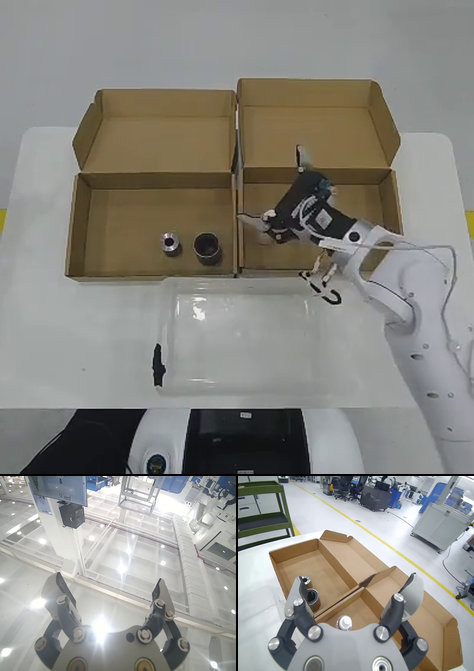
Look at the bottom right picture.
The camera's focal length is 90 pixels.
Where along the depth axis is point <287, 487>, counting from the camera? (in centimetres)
Looks like 300.3 centimetres.
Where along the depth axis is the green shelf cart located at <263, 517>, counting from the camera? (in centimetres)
Looks like 84.2 centimetres.
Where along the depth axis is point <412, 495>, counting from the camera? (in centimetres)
Looks like 443.2 centimetres.
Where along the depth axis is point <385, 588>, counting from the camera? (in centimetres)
Looks like 36.4 centimetres.
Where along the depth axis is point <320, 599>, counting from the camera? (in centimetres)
Looks like 32.9 centimetres.
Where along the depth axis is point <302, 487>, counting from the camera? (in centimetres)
Looks like 328.6 centimetres.
